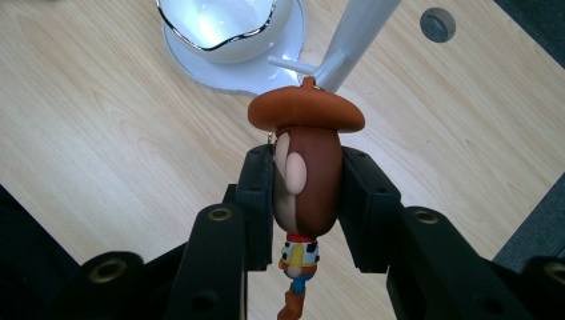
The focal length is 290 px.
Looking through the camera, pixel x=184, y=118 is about 33.9 cm away.
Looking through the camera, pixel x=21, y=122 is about 32.5 cm away.
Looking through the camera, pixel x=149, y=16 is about 34.8 cm away.
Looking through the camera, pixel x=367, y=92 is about 36.0 cm away.
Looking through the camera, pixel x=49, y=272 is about 32.2 cm away.
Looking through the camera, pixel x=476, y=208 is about 35.7 cm away.
